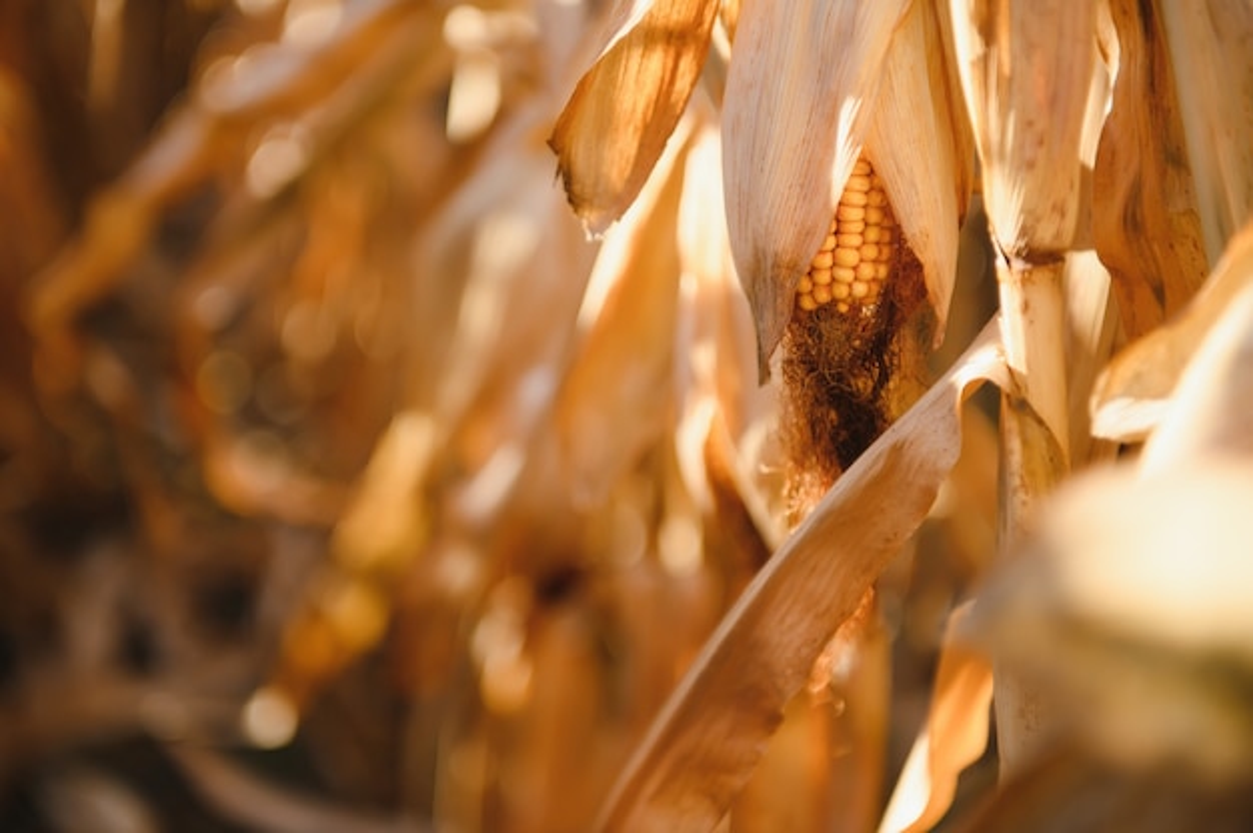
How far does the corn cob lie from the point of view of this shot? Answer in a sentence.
Measured from the camera, the corn cob is 38.4 in away.
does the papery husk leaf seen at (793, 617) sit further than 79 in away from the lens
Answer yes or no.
no
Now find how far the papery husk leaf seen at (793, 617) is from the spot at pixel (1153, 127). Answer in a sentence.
The straight-line distance between the spot at pixel (1153, 127) and the papery husk leaf seen at (793, 617) is 10.3 in.
